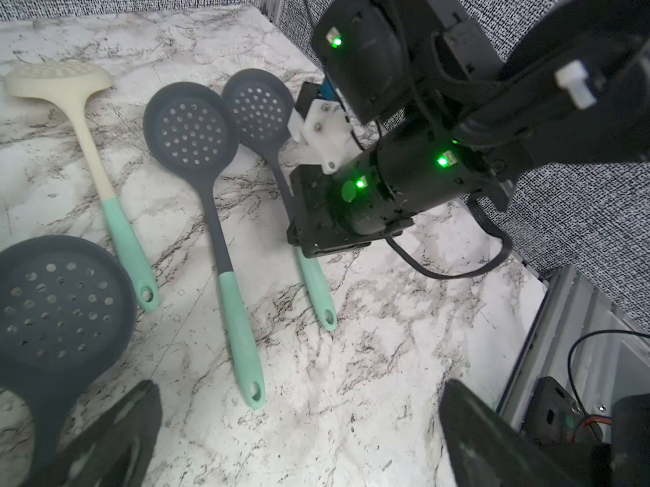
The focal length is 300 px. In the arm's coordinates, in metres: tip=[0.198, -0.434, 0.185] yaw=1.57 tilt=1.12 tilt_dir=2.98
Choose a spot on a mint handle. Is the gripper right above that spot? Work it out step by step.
Mint handle: at (131, 255)
Spot straight below the gripper: (226, 430)
Offset right in the image ≈ -0.099 m
Offset up in the image ≈ 0.118 m
Image right, in the arm's axes = (cos(yaw), sin(yaw)) = (cos(1.57), sin(1.57)) = (0.001, 1.000)
Image up, in the arm's axes = (-sin(yaw), cos(yaw)) = (-1.000, 0.001)
Move = offset right × image right + offset up × image up = -0.099 × (0.001, 1.000) + 0.118 × (-1.000, 0.001) = (-0.118, -0.099) m
Target = tip + move = (0.198, -0.434) + (-0.118, -0.099) = (0.080, -0.533) m
Length of the move = √((-0.118)² + (-0.099)²) = 0.154 m
Lined up (within 0.02 m)? 0.154 ≥ 0.02, so no
